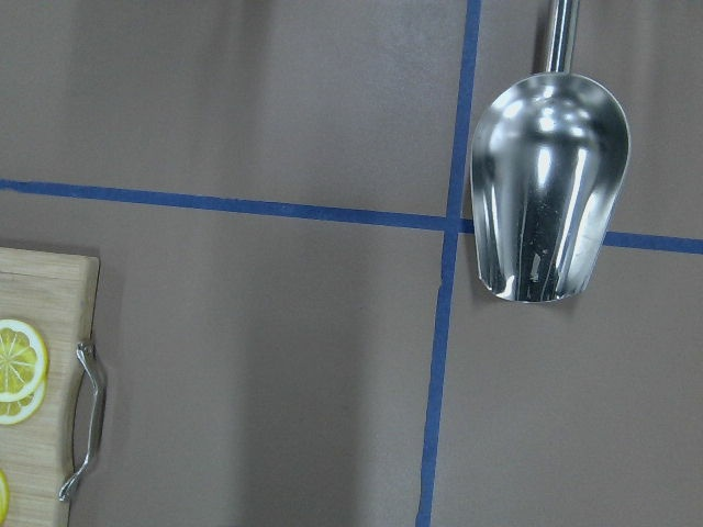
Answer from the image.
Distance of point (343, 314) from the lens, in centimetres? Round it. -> About 37 centimetres
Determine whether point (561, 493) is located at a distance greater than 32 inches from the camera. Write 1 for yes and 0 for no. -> 0
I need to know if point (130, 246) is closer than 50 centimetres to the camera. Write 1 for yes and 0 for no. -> 1
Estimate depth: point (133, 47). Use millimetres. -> About 395 millimetres
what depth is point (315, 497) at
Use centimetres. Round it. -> About 36 centimetres
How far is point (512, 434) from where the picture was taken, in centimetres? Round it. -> About 35 centimetres
